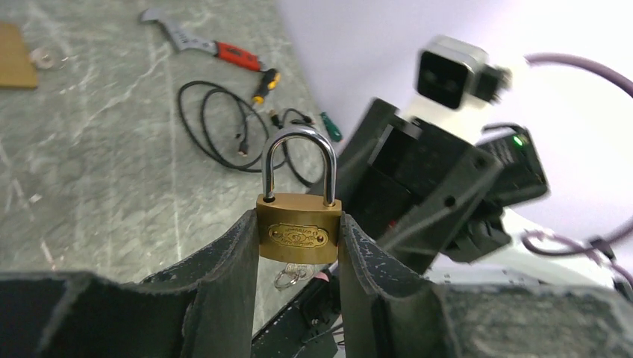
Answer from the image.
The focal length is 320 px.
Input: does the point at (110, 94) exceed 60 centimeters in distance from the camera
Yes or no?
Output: no
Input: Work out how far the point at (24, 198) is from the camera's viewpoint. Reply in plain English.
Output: Depth: 29.0 centimeters.
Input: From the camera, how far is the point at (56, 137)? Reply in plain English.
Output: Maybe 32.4 centimeters.
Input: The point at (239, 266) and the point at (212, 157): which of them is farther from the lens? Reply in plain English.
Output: That would be the point at (212, 157).
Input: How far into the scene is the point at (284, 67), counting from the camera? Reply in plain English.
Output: That's 72.5 centimeters.
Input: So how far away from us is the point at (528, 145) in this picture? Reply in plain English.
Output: Depth: 26.9 centimeters.
